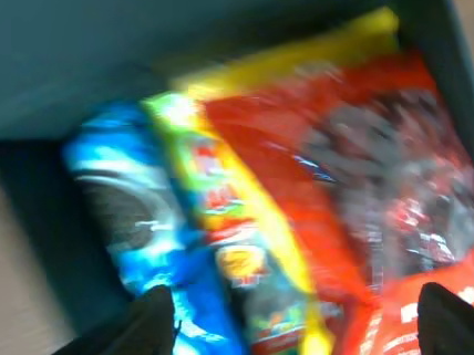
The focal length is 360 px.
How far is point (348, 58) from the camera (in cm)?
17.1
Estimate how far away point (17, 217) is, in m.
0.147
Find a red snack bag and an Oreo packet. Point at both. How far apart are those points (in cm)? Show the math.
Red snack bag: pixel (352, 126), depth ≈ 13.5 cm
Oreo packet: pixel (111, 154), depth ≈ 16.9 cm
Gap in the image plane ≈ 10.8 cm
Depth gap = 16.9 − 13.5 = 3.4 cm
Total distance = √(gap in the image plane² + depth gap²) = √(10.8² + 3.4²) = 11.3 cm
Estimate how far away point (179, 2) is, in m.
0.135
